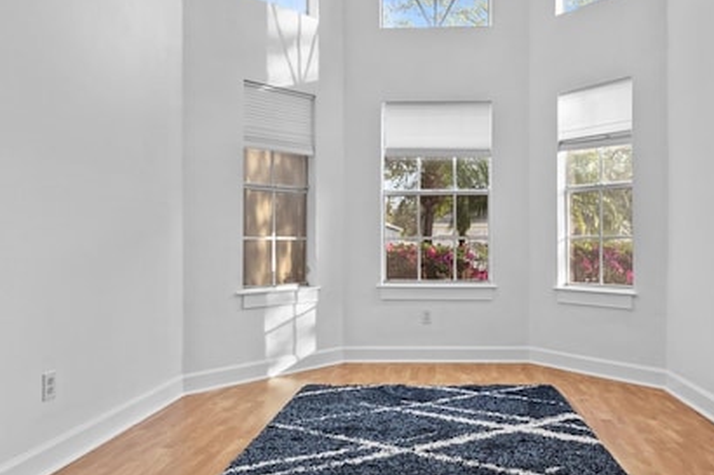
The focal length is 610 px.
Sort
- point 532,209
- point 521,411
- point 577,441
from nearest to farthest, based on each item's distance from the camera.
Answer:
1. point 577,441
2. point 521,411
3. point 532,209

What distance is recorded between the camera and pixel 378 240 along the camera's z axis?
516 cm

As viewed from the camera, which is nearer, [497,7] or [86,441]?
[86,441]

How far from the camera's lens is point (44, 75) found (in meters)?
2.93

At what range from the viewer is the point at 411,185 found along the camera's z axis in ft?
17.2

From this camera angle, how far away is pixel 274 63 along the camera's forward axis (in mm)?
4692

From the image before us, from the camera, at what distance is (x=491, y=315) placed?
504 cm

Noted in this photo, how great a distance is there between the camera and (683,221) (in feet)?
12.4

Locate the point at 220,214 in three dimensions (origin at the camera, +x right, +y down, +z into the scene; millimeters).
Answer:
(-946, -160, 4449)

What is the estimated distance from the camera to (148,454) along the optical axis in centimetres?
309

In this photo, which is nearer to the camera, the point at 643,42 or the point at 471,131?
the point at 643,42

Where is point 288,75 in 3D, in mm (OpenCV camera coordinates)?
(-513, -1244, 4782)

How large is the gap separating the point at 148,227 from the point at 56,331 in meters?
1.00

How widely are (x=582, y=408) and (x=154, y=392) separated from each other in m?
2.61

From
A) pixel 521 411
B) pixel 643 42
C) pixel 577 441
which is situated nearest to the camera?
pixel 577 441

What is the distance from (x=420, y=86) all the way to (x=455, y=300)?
1831 millimetres

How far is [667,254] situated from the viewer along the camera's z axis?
401cm

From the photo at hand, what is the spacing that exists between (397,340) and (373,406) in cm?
148

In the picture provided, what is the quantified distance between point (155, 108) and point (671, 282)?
11.7ft

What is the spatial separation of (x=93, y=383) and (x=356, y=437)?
1.37m

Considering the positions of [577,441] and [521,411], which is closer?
[577,441]

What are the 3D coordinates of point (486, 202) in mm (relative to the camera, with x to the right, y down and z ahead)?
(1108, -296, 5086)

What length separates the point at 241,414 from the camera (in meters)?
3.69
